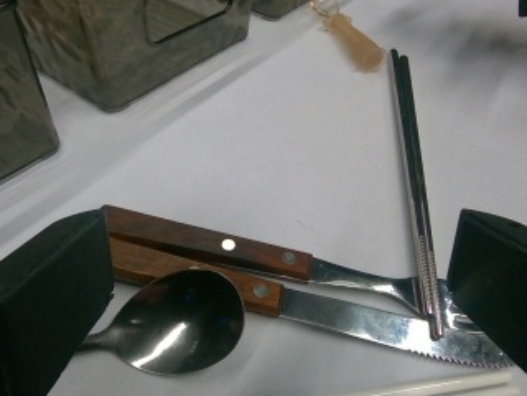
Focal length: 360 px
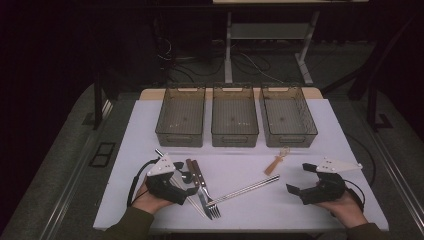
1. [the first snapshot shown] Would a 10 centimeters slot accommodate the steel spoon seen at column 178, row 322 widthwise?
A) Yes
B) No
A) Yes
